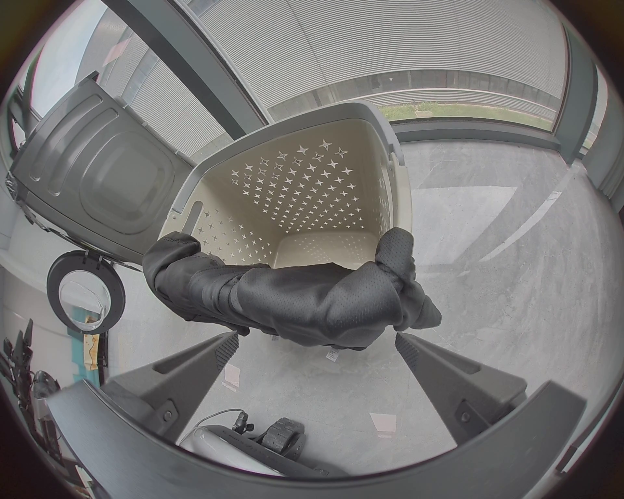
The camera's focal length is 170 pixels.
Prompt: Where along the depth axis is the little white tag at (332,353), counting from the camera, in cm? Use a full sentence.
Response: Judging by eye, the little white tag at (332,353) is 38.7cm from the camera.

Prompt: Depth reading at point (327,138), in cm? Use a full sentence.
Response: The z-distance from the camera to point (327,138) is 23.2cm.

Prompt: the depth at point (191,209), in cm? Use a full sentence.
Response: The depth of point (191,209) is 30.7cm.

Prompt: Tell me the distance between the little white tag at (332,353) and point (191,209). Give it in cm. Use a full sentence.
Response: distance from the little white tag at (332,353) to point (191,209) is roughly 47.4cm

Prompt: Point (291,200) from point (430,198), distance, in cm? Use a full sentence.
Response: The distance from point (291,200) to point (430,198) is 41.8cm.

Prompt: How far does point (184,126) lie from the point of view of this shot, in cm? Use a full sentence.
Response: From the lens, point (184,126) is about 57.3cm away.

